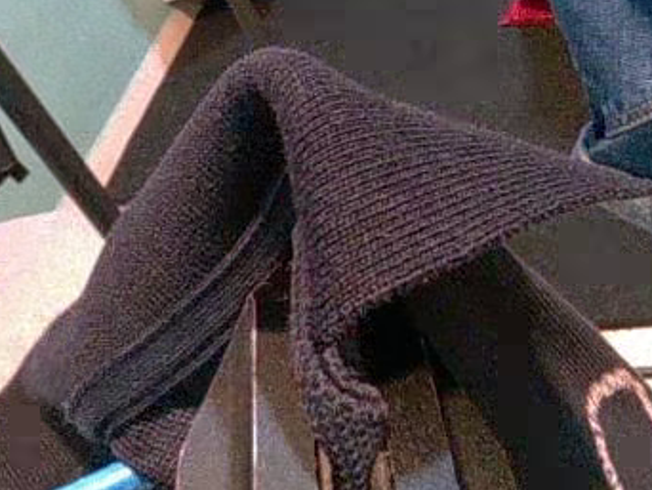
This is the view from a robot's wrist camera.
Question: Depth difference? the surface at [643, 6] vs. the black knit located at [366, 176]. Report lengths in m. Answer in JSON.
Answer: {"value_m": 0.254}

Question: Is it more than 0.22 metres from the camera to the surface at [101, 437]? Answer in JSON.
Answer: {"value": false}

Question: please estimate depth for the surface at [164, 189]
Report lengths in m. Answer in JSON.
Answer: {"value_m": 0.111}

